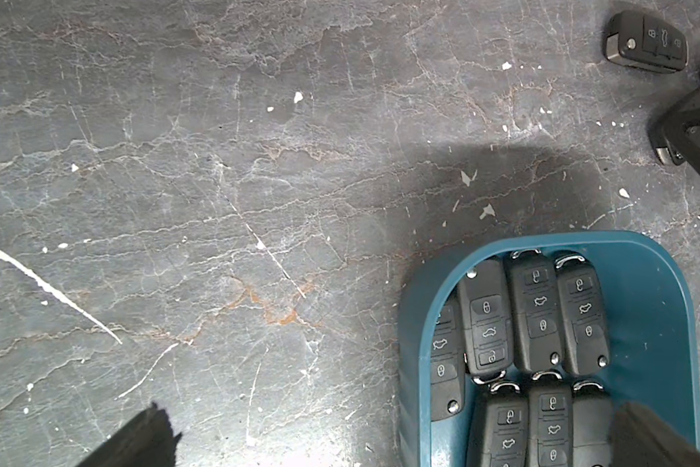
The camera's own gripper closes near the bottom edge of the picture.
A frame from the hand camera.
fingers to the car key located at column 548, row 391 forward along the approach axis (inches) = 5.1
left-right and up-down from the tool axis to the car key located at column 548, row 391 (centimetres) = 9.5 right / 14.1 down
